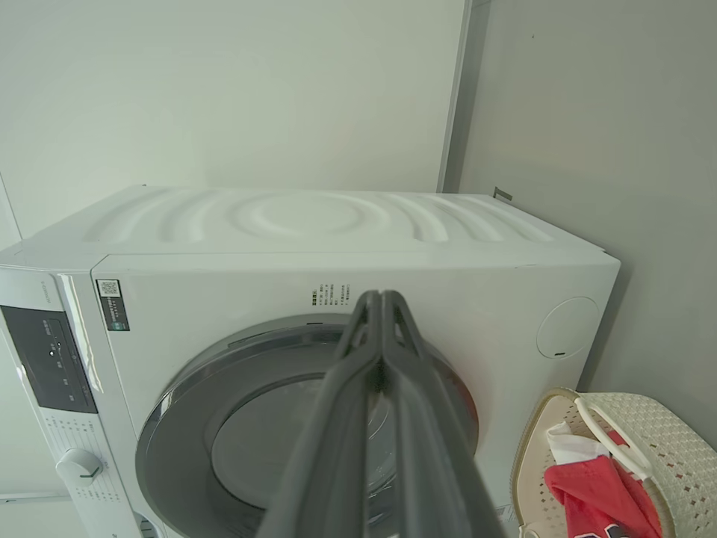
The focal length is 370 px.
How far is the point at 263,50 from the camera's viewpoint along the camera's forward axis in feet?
2.964

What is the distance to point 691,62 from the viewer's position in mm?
450

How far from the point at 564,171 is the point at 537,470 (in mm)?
527

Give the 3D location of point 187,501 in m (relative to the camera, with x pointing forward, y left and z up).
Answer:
(0.514, 0.256, -0.345)

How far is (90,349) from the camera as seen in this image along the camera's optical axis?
0.455m

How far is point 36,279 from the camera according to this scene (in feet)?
1.391

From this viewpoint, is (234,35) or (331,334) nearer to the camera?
(331,334)

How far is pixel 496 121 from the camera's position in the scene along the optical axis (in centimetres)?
95.1

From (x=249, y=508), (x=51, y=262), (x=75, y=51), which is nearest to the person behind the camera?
(x=51, y=262)

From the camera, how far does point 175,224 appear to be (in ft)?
1.864

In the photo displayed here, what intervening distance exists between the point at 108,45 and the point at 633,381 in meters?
1.233

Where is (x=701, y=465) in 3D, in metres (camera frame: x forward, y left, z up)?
(0.354, -0.373, -0.211)

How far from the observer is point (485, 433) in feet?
1.818

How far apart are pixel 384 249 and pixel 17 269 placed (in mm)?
435

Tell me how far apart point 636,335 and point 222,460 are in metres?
0.636

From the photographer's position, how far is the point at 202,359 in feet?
1.462

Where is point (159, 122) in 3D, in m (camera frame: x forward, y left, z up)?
(0.929, 0.490, 0.358)

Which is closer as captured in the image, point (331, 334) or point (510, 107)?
point (331, 334)

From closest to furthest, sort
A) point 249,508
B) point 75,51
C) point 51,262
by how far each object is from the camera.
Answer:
point 51,262, point 249,508, point 75,51

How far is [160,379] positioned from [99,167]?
29.14 inches

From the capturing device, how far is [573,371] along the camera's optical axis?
0.538 m

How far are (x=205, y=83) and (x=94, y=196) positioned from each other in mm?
413

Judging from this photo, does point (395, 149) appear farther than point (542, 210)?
Yes
